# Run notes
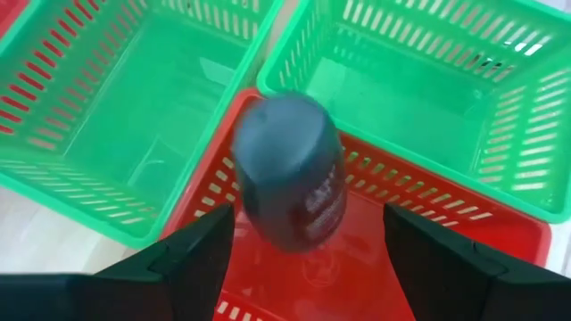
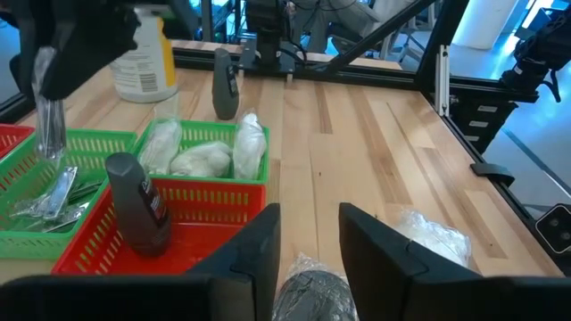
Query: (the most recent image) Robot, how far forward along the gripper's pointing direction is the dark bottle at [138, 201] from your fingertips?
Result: 11.2 cm.
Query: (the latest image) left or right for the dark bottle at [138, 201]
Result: Left.
